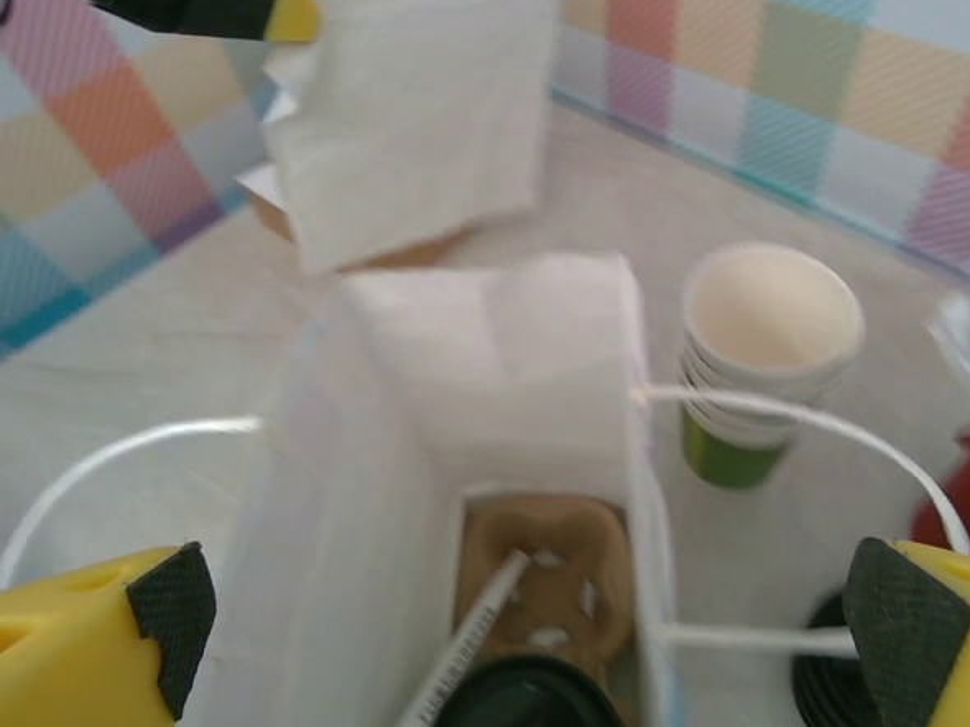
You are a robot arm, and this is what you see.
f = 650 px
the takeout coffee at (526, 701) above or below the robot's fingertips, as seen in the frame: below
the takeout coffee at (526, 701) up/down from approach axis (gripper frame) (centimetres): down 19.2
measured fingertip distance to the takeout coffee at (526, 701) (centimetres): 22.2
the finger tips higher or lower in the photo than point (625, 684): higher
